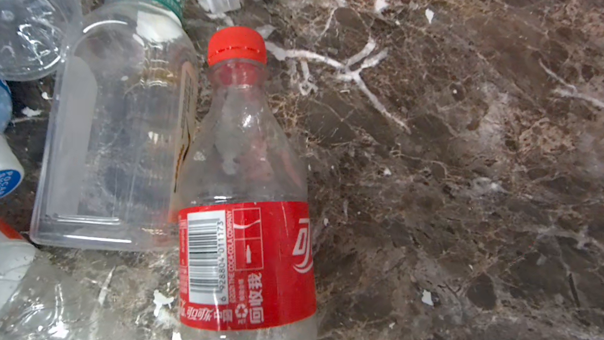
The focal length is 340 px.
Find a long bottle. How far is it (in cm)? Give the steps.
Position in the image: (246, 250)
Edges: (180, 247), (310, 245)
Size in pixels = √((310 - 180)² + (247 - 245)²) = 130 px
Actual size ≈ 5.4 cm
Distance = focal length × actual size / size in pixels = 340 × 5.4 / 130 = 14.1 cm
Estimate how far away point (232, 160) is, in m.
0.15
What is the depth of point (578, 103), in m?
0.20
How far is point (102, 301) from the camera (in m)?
0.19
